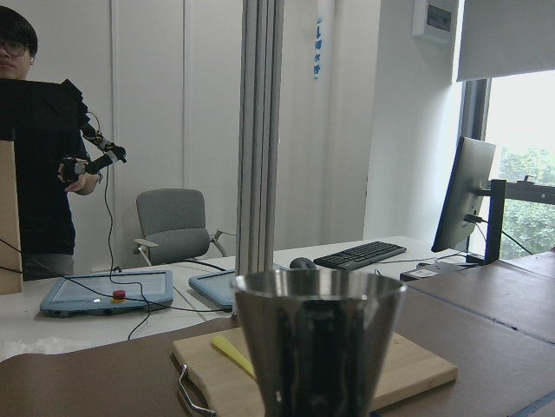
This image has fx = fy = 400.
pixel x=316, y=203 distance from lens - 2.86 meters
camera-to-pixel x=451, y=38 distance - 2.76 meters
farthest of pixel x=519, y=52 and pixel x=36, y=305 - pixel x=519, y=52
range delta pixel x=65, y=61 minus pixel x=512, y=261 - 0.98 meters
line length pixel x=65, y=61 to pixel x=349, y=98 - 1.68 meters
